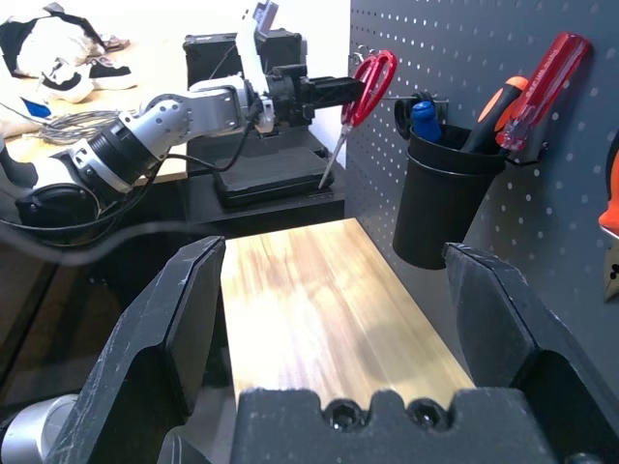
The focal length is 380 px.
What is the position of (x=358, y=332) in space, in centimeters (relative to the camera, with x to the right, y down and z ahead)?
(7.9, 14.2, 55.3)

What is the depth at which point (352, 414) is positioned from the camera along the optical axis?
6.0 centimetres

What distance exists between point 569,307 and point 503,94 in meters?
0.188

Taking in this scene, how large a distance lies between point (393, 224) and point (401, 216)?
11.21 inches

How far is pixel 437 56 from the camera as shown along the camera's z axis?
0.436 metres

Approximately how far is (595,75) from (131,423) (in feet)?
1.117

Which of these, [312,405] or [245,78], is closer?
[312,405]

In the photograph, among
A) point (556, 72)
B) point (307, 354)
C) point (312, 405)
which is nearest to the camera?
point (312, 405)

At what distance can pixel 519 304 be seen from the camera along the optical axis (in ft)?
0.290

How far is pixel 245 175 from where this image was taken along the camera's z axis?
1101 mm

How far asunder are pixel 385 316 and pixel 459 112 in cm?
30.8

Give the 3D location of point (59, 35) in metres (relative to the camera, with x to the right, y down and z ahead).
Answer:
(-0.896, -0.730, 1.396)

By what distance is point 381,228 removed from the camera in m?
0.682

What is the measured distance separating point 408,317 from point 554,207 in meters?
0.301

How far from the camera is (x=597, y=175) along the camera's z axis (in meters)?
0.277

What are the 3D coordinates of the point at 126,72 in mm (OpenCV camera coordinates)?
(-625, -567, 1342)

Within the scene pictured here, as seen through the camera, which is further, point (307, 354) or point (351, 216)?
point (351, 216)

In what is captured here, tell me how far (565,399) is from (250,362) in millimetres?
477

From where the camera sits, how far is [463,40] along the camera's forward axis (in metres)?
0.389

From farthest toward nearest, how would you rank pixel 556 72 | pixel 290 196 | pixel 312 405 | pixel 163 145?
pixel 290 196 → pixel 163 145 → pixel 556 72 → pixel 312 405

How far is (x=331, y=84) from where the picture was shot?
1.390 feet

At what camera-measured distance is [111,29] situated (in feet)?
6.434

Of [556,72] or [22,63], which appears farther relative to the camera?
[22,63]
